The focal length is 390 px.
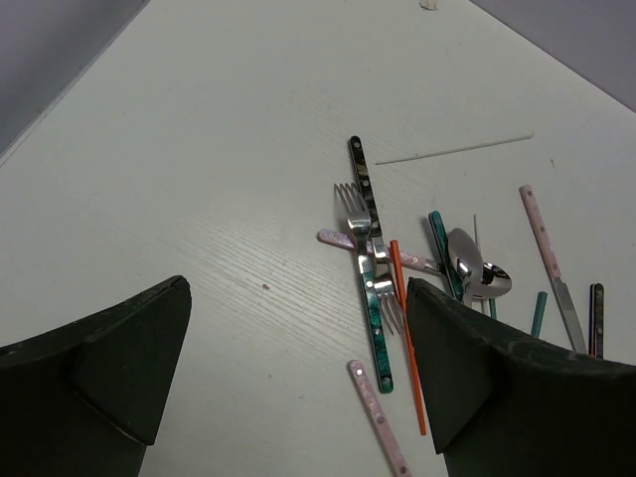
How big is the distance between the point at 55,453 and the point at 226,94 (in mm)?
380

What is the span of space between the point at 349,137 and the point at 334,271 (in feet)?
0.495

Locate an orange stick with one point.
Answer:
(407, 339)

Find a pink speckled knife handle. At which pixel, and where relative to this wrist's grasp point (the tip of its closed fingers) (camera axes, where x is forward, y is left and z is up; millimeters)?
(537, 224), offset (311, -275, 38)

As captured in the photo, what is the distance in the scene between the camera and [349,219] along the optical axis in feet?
1.260

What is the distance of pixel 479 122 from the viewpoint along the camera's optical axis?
481mm

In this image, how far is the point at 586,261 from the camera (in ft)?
1.546

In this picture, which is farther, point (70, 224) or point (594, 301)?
point (594, 301)

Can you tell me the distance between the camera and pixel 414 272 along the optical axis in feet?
1.330

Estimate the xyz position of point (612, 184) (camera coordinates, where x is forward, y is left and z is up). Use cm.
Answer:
(51.7, -40.5, 7.8)

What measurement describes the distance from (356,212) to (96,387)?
1.064 feet

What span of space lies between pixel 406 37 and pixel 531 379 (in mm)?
513

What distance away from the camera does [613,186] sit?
517 mm

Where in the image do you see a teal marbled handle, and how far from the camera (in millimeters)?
(375, 329), 369 millimeters

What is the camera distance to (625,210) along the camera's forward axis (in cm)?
51.1

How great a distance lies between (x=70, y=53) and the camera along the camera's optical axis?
37.0 centimetres

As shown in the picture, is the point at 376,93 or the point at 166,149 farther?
the point at 376,93

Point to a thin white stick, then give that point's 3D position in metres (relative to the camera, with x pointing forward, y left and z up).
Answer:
(452, 150), at (0.458, -0.168, 0.108)

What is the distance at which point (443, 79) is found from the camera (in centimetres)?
48.4

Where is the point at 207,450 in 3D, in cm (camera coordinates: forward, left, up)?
(31.8, 8.5, -17.1)

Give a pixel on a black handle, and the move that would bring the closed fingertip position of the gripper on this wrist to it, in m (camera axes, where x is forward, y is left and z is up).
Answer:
(360, 169), offset (0.257, -0.057, 0.093)
